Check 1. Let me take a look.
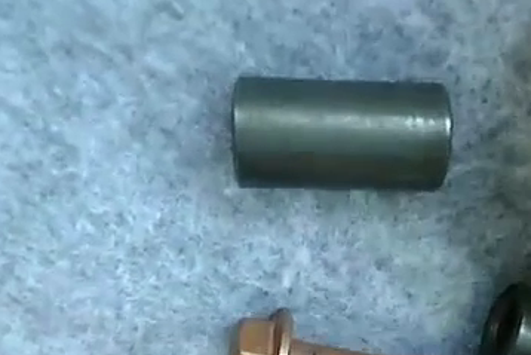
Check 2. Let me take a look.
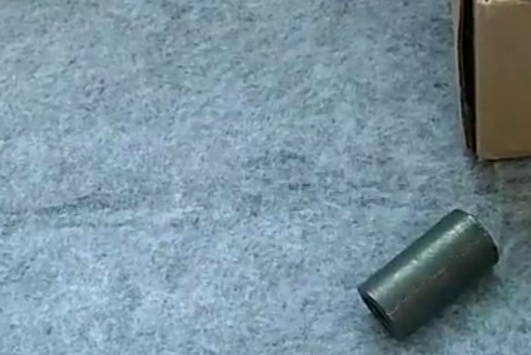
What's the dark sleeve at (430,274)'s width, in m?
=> 0.017m
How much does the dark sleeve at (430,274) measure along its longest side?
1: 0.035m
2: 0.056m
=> 1: 0.035m
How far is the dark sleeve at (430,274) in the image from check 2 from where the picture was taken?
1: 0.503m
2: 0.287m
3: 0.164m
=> 3: 0.164m
